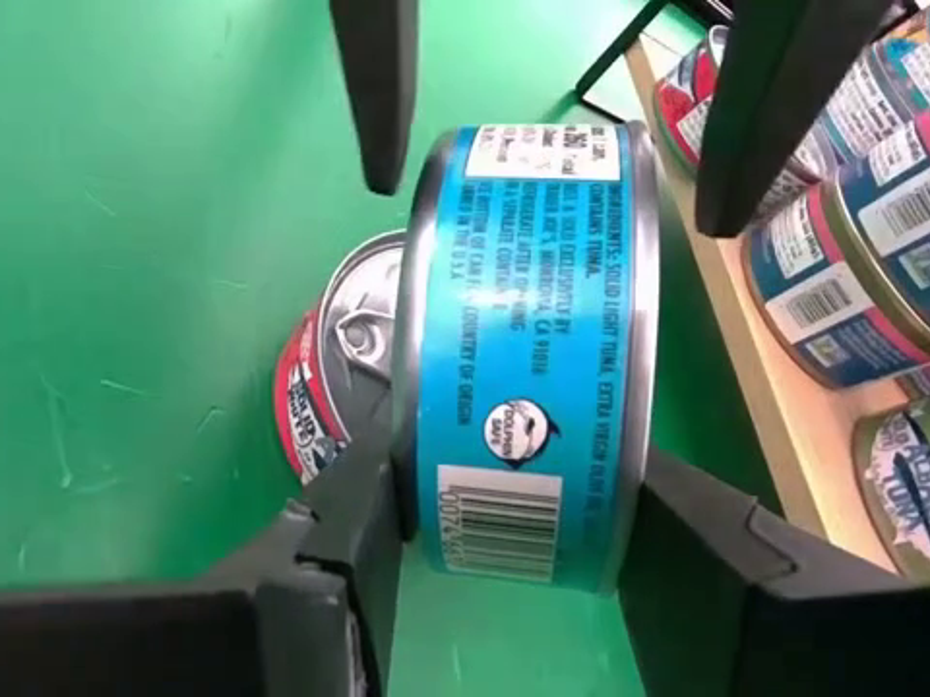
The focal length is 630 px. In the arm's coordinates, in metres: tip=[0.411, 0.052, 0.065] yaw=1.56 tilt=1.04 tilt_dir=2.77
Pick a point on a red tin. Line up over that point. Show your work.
Red tin: at (330, 378)
Going straight down, the gripper lands at: (502, 454)
Offset right in the image: about -0.020 m
Offset up in the image: about 0.029 m
Image right, in the arm's axes = (cos(yaw), sin(yaw)) = (cos(1.56), sin(1.56)) = (0.011, 1.000)
Image up, in the arm's axes = (-sin(yaw), cos(yaw)) = (-1.000, 0.011)
Move = offset right * image right + offset up * image up = -0.020 * (0.011, 1.000) + 0.029 * (-1.000, 0.011) = (-0.029, -0.020) m
Target = tip + move = (0.411, 0.052) + (-0.029, -0.020) = (0.382, 0.032) m
Length of the move = sqrt((-0.029)^2 + (-0.020)^2) = 0.035 m
Lined up before the move (within 0.02 m)? 0.035 >= 0.02, so no
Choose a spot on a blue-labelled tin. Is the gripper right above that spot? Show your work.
Blue-labelled tin: at (529, 332)
Going straight down, the gripper lands at: (502, 454)
Offset right in the image: about -0.016 m (measured in the arm's xy plane; from this camera angle, the point appears right of the landing spot)
Offset up in the image: about 0.004 m
Image right, in the arm's axes = (cos(yaw), sin(yaw)) = (cos(1.56), sin(1.56)) = (0.011, 1.000)
Image up, in the arm's axes = (-sin(yaw), cos(yaw)) = (-1.000, 0.011)
Move = offset right * image right + offset up * image up = -0.016 * (0.011, 1.000) + 0.004 * (-1.000, 0.011) = (-0.004, -0.016) m
Target = tip + move = (0.411, 0.052) + (-0.004, -0.016) = (0.407, 0.036) m
Length of the move = sqrt((-0.004)^2 + (-0.016)^2) = 0.016 m
Lined up (within 0.02 m)? 0.016 < 0.02, so yes
